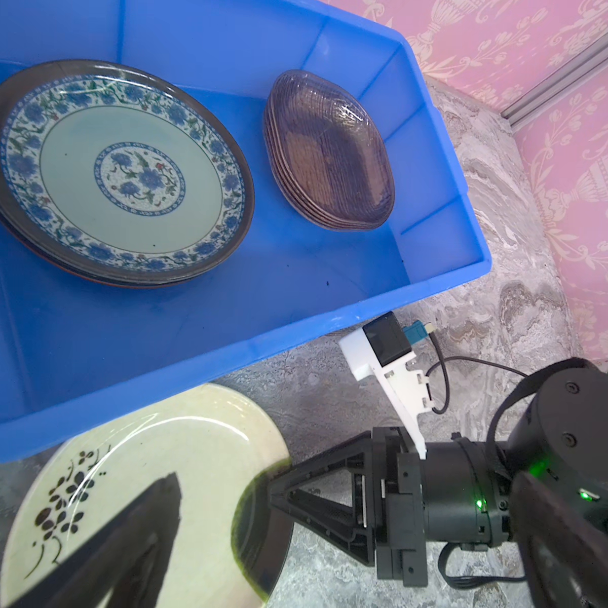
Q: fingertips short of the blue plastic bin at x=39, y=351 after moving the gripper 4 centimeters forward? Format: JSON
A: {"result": true}
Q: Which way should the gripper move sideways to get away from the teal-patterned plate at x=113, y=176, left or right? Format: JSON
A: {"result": "right"}
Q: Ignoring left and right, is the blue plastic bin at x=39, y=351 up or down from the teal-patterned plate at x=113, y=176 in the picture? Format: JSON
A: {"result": "down"}
